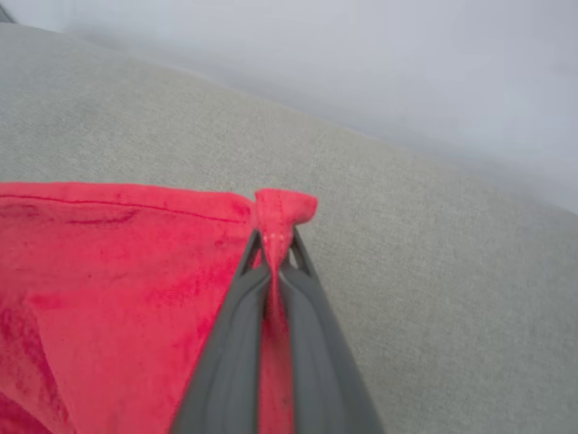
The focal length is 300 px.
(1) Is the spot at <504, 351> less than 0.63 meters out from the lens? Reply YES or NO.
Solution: YES.
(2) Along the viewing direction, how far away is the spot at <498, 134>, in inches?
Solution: 17.6 inches.
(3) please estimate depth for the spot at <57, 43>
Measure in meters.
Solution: 0.435 meters.
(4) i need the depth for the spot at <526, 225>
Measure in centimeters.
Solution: 33.0 centimeters.
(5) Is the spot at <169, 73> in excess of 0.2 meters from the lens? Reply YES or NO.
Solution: YES.
